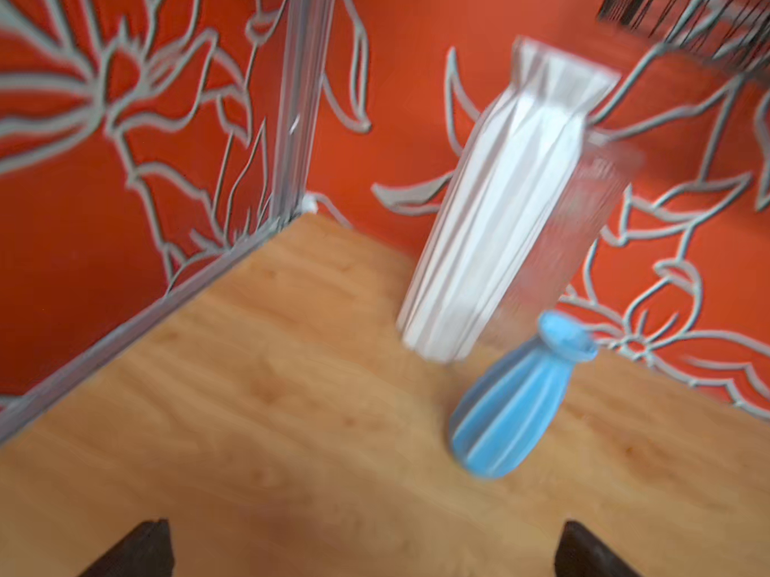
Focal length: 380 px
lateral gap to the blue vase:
0.094 metres right
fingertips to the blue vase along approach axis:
0.138 metres
